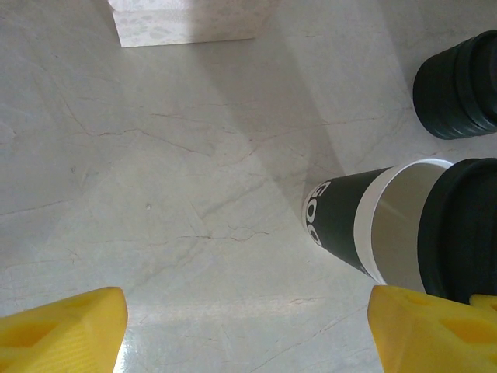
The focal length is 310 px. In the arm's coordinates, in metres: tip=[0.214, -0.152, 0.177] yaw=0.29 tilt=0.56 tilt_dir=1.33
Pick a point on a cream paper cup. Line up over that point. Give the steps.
Cream paper cup: pixel (391, 233)
Going straight down, the gripper lands at: (184, 235)
Offset right in the image ≈ 0.096 m
Offset up in the image ≈ 0.012 m
Image right, in the arm's axes = (cos(yaw), sin(yaw)) = (cos(0.29), sin(0.29)) = (0.958, 0.286)
Image up, in the arm's axes = (-sin(yaw), cos(yaw)) = (-0.286, 0.958)
Move = offset right × image right + offset up × image up = 0.096 × (0.958, 0.286) + 0.012 × (-0.286, 0.958) = (0.089, 0.039) m
Goal = tip + move = (0.214, -0.152) + (0.089, 0.039) = (0.303, -0.113) m
Distance to move = √(0.089² + 0.039²) = 0.097 m
Already lined up (within 0.02 m)? 0.097 ≥ 0.02, so no
